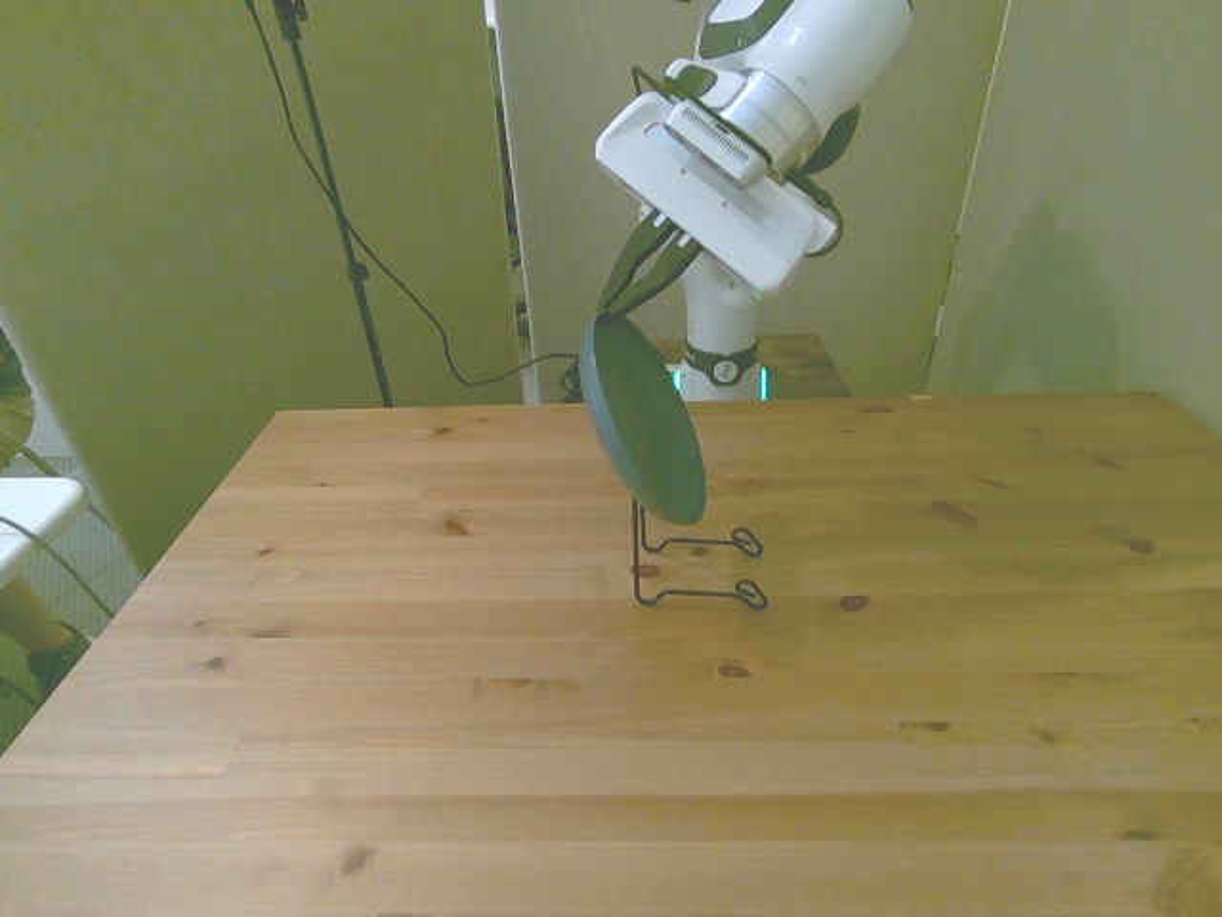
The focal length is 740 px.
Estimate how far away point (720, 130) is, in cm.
58.9
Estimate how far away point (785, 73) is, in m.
0.564
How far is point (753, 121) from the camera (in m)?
0.567
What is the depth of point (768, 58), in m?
0.574
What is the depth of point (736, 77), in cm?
57.8
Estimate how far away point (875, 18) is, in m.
0.558
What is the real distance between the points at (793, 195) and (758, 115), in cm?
6.5
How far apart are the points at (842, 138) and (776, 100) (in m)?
0.157
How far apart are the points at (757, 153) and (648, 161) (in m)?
0.088
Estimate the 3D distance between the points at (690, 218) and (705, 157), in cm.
5.2
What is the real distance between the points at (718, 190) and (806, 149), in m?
0.075
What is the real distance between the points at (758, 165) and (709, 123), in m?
0.055
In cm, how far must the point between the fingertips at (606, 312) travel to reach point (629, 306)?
2.0
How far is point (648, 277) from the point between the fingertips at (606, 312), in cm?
4.6
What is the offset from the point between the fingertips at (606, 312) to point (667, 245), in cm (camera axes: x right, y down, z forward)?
5.0, -5.1, -2.0
